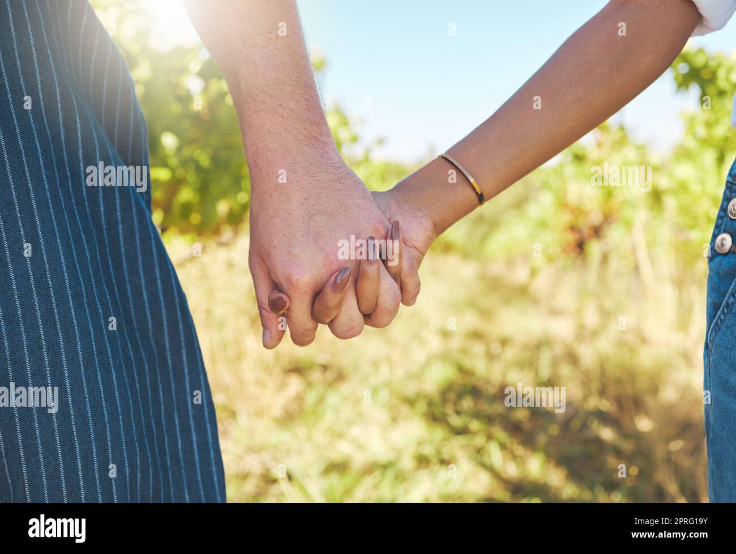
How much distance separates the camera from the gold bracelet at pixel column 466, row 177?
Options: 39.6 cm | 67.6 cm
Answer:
67.6 cm
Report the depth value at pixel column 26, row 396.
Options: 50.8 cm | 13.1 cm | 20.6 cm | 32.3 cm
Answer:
50.8 cm
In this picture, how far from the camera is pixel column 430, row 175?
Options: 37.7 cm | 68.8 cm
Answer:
68.8 cm
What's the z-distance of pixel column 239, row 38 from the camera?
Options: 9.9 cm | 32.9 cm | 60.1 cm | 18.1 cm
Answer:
60.1 cm
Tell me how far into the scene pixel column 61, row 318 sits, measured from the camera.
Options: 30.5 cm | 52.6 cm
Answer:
52.6 cm
